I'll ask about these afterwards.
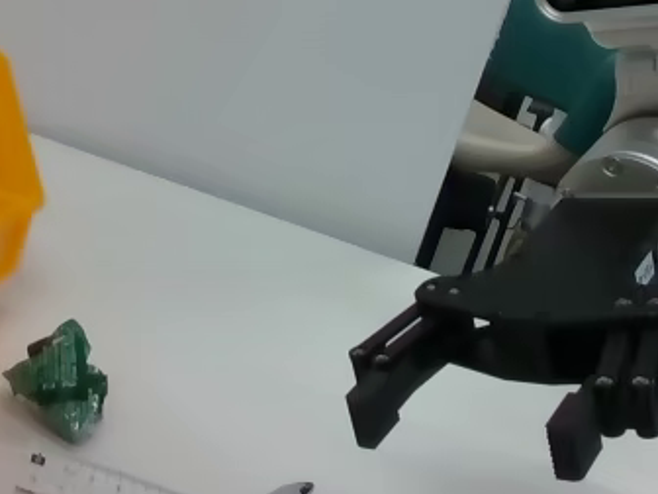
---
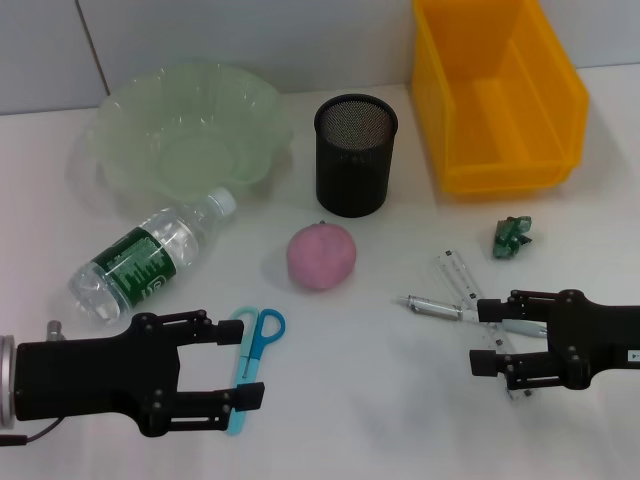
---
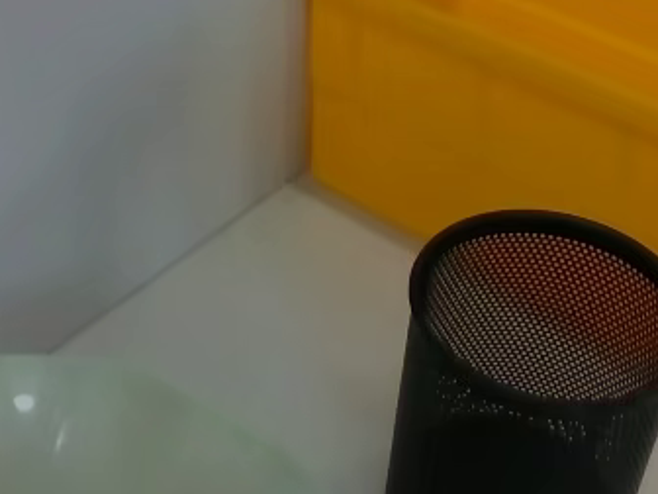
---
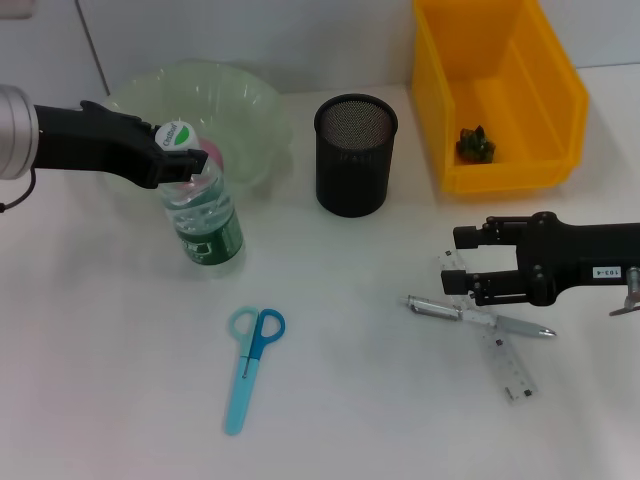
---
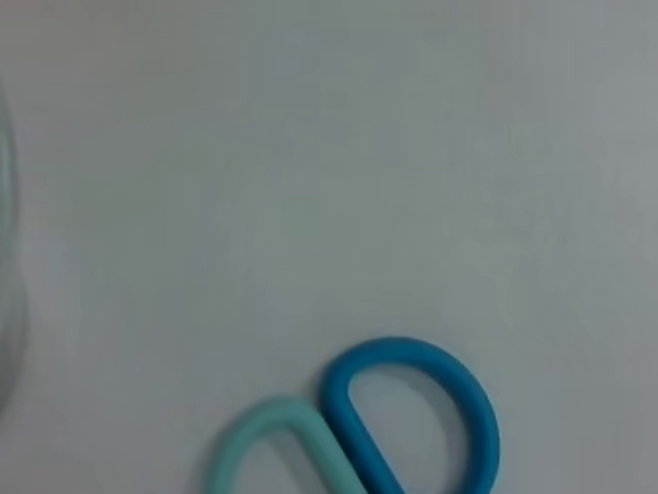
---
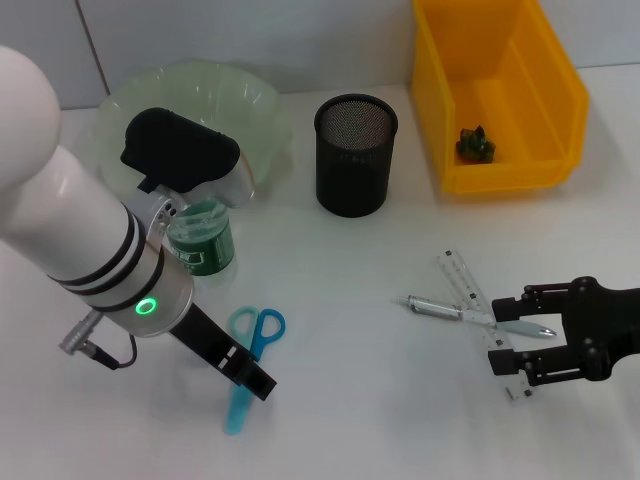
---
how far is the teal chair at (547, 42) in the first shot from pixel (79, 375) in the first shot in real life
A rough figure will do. roughly 1.42 m
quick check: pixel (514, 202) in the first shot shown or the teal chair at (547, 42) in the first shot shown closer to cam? The teal chair at (547, 42) in the first shot shown is closest.
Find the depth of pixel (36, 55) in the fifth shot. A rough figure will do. Approximately 0.21 m.
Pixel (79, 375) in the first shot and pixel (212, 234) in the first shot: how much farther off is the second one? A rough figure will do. My estimate is 0.29 m.
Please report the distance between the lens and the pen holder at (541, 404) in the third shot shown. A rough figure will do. Approximately 0.33 m.
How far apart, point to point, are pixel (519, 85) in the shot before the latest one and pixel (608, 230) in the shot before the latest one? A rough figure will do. Roughly 0.03 m.
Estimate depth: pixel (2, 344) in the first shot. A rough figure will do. That's 0.54 m.
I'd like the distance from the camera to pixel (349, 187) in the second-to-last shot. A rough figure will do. Close to 0.22 m.
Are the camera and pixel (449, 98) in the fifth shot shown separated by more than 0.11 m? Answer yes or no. Yes
